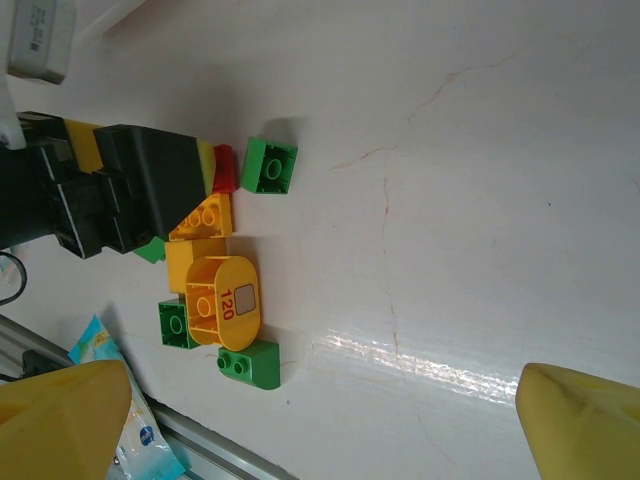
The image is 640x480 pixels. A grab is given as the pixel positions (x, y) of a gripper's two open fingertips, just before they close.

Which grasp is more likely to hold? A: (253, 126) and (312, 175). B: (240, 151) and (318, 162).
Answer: A

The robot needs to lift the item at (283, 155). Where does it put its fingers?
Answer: [[253, 117], [299, 216]]

